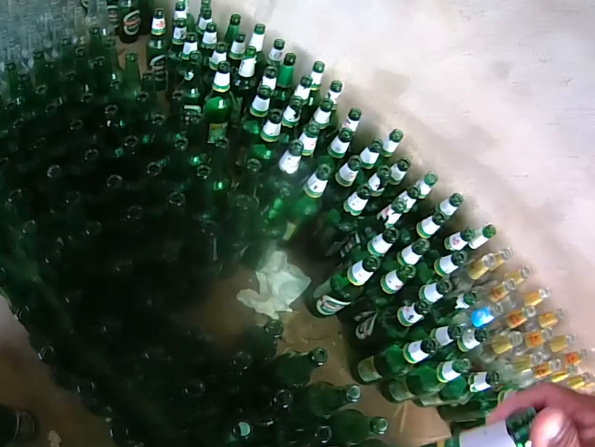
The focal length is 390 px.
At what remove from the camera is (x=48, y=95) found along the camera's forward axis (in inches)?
29.60

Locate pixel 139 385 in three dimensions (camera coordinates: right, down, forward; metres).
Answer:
(-0.302, 0.304, 0.650)

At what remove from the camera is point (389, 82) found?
2.728 feet

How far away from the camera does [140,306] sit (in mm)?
608

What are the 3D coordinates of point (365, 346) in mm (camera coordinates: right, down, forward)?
(140, 248, 760)

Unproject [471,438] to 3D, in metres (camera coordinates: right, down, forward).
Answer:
(0.108, 0.126, 0.192)

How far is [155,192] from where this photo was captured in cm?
70.6

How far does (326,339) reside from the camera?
2.680 ft

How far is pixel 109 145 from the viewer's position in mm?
724

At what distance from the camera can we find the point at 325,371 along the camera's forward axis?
0.794 meters

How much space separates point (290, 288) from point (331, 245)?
0.133 m

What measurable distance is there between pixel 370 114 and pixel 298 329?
53.2cm

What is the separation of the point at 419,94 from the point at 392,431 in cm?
76.1

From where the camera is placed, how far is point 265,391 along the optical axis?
58.4 centimetres

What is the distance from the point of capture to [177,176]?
0.730 m
